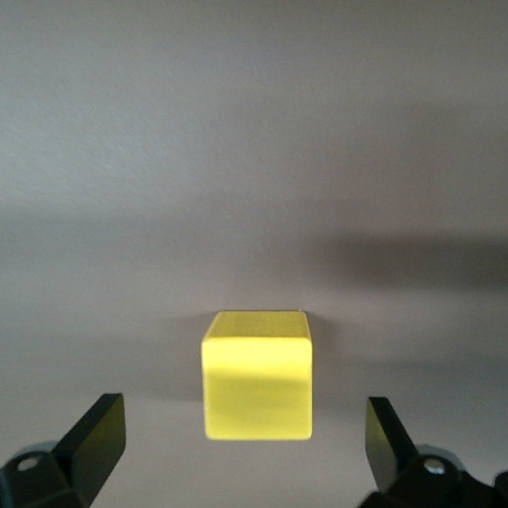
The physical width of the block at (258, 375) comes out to 5 cm.
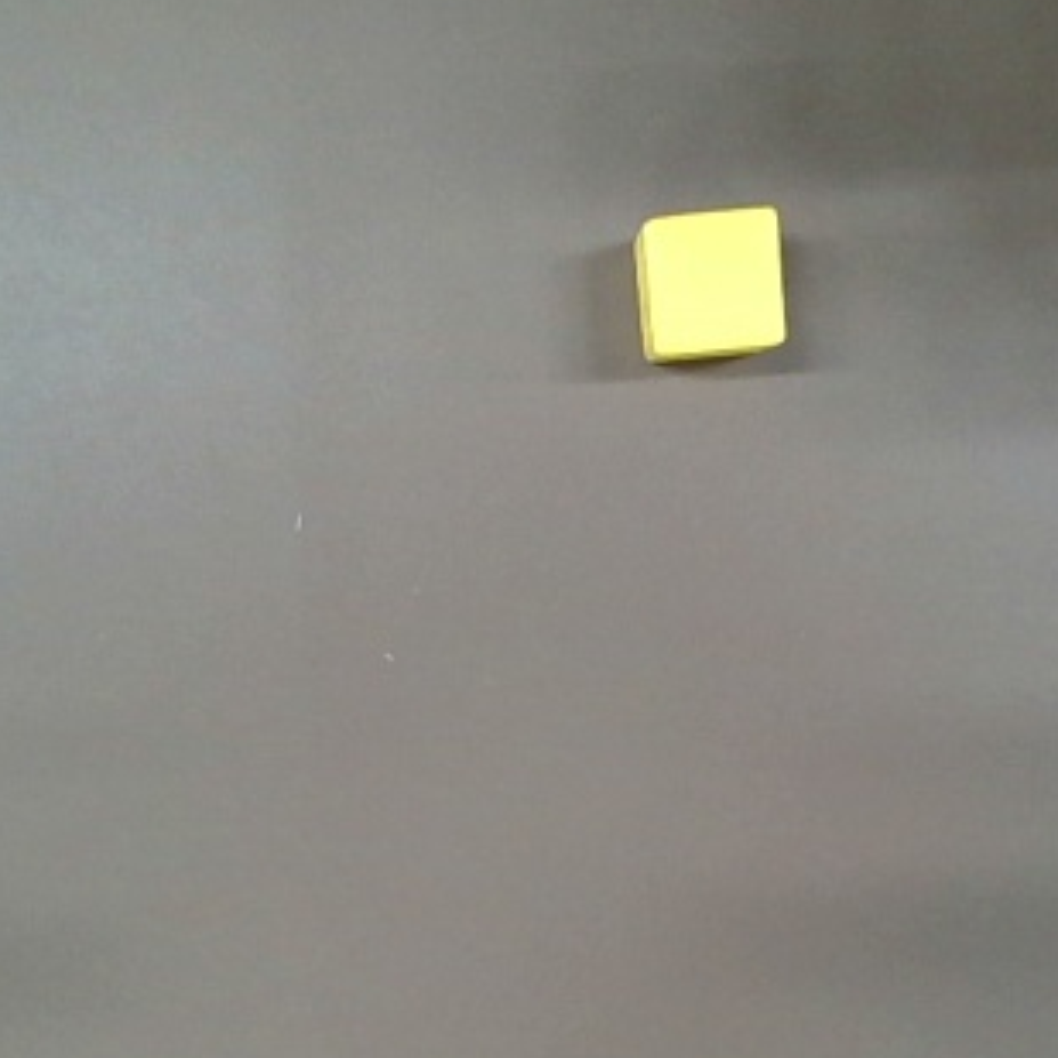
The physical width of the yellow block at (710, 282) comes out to 5 cm.
